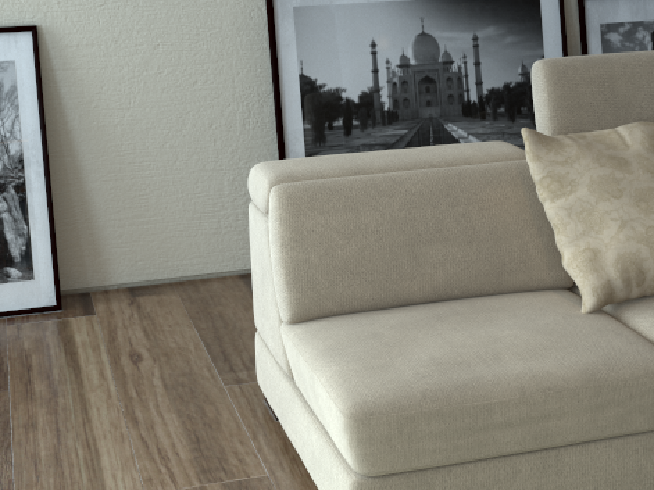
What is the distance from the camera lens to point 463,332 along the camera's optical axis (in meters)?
2.86

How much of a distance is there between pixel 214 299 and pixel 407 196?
1.50m

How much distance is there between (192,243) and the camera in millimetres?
4641

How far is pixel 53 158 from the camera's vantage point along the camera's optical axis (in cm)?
443

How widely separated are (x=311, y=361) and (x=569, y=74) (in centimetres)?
110

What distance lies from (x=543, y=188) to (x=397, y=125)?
1.59m

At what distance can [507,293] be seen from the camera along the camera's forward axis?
10.3ft

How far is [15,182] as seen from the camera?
431 centimetres

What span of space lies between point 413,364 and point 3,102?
218 cm

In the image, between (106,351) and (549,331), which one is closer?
(549,331)

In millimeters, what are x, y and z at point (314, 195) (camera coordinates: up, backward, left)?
(125, -3065, 31)

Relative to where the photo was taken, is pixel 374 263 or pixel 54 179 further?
pixel 54 179

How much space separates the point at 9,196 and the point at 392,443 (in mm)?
2220

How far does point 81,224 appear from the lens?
4514 millimetres

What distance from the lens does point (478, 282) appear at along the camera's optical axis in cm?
310

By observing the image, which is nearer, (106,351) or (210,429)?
(210,429)

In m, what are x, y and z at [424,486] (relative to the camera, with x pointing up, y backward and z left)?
(-0.50, -2.61, -0.20)

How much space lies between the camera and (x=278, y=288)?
3.04 m

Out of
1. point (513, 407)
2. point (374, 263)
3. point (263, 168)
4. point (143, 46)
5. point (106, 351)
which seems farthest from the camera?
point (143, 46)

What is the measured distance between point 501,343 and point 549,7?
2300 mm

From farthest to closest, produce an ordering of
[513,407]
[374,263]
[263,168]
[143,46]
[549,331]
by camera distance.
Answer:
[143,46], [263,168], [374,263], [549,331], [513,407]

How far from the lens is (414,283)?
120 inches

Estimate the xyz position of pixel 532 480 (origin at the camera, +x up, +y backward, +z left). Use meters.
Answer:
(-0.51, -2.68, -0.44)
